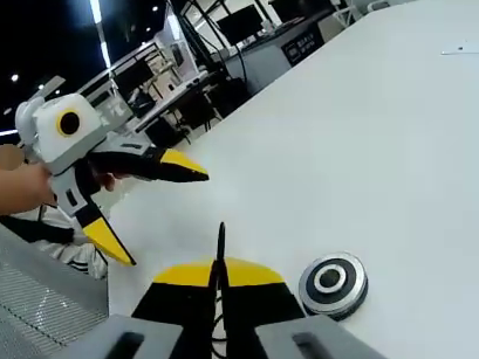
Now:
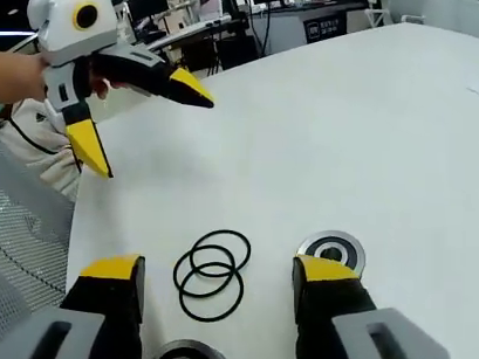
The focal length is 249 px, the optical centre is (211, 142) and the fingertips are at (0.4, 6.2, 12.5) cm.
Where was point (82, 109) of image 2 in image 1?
[92, 209]
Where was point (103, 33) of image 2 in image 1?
[90, 133]
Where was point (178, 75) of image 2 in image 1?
[168, 157]
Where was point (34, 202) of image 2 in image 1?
[72, 291]
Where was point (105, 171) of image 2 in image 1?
[128, 261]
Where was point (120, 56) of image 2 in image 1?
[112, 151]
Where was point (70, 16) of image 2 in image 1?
[55, 127]
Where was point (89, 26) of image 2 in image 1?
[75, 131]
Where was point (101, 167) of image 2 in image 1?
[123, 259]
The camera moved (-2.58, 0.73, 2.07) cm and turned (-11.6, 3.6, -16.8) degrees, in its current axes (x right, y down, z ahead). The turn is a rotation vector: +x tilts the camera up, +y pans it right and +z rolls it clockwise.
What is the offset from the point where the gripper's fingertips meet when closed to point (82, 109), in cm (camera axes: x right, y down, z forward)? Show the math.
In image 1: (92, 209)
Lens distortion: too large to triangulate
Depth ≈ 18.0 cm
Right of the camera ≈ -10.4 cm
Down from the camera ≈ -2.7 cm
From the fingertips = (right, down, depth) − fingertips = (-10.4, -2.7, 18.0) − (0.4, 6.2, 12.5) = (-10.8, -8.9, 5.5) cm
Between the fingers? no
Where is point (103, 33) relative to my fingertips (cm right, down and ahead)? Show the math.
In image 1: (90, 133)
Lens distortion: too large to triangulate
Depth ≈ 20.9 cm
Right of the camera ≈ -10.5 cm
Down from the camera ≈ -10.6 cm
From the fingertips = (right, down, depth) − fingertips = (-10.5, -10.6, 20.9) − (0.4, 6.2, 12.5) = (-10.9, -16.8, 8.4) cm
Between the fingers? no
